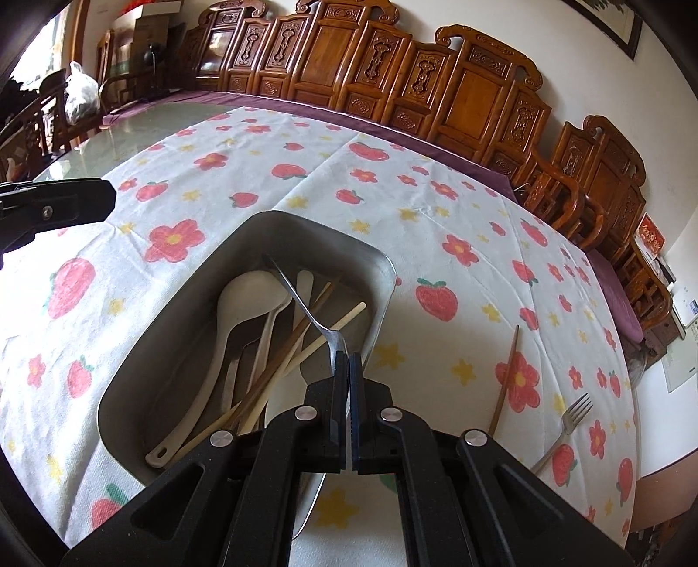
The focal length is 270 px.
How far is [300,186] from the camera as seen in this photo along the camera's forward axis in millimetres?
333

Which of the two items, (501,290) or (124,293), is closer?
(124,293)

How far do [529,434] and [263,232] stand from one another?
308mm

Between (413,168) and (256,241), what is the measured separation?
381mm

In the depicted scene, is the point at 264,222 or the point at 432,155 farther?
the point at 432,155

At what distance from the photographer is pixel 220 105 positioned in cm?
54.1

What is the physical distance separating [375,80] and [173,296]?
1253 mm

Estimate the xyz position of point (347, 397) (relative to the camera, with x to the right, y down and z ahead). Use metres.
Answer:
(0.000, 0.037, 0.092)

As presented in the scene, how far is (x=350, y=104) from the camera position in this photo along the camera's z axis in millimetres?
1012

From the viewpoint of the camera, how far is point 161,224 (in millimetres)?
240

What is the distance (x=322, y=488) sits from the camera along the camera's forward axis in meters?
0.139

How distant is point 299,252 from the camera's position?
0.749 ft

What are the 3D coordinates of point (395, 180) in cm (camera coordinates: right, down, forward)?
(8.0, -18.8, 41.0)

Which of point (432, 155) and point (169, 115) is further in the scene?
point (432, 155)

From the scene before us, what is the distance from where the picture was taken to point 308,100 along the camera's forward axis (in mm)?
1037

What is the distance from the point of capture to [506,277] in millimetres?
323

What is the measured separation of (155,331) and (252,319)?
0.070 metres

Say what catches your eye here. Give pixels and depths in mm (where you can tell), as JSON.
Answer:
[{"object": "brown chopstick", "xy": [506, 379], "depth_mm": 219}, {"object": "metal tray", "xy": [303, 223], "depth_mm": 208}, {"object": "metal utensil", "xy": [300, 301], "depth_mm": 206}, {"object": "metal fork", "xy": [572, 419]}, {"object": "white serving spoon", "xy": [248, 296], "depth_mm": 181}]
